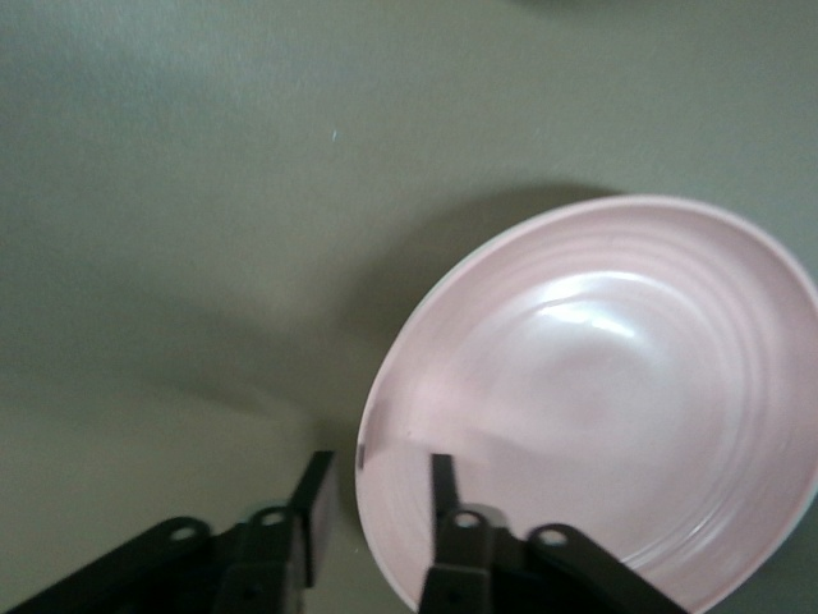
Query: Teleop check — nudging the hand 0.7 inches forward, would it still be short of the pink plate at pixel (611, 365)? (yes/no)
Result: yes
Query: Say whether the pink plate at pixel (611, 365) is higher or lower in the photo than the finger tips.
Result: higher
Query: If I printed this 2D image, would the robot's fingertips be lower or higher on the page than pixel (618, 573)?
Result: higher
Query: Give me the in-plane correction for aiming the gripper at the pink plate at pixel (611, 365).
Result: right: 3.6 inches, then up: 1.5 inches
